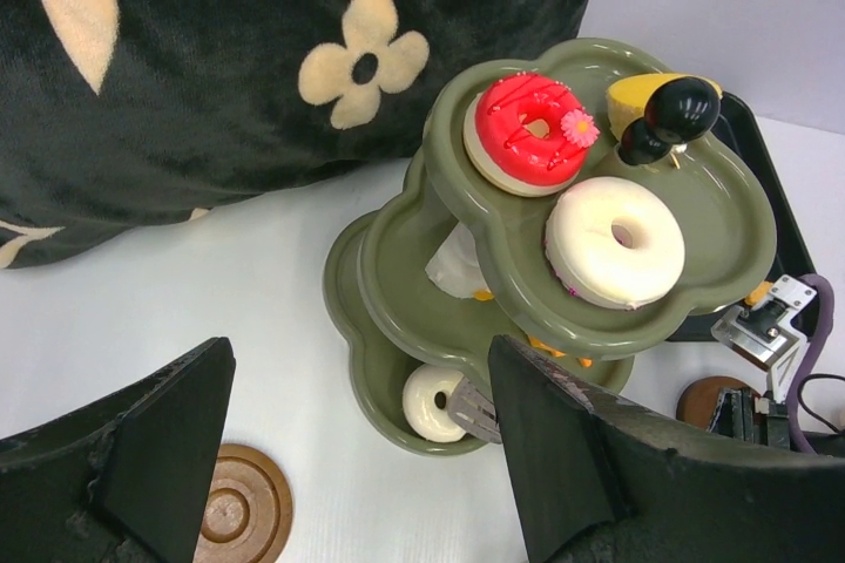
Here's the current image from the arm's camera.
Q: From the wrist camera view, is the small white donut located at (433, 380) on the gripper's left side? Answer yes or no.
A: no
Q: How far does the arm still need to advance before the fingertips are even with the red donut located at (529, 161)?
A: 0.125 m
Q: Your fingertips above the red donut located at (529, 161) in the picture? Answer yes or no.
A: no
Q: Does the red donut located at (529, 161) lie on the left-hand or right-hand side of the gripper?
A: right
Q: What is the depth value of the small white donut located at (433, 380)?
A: 0.448 m
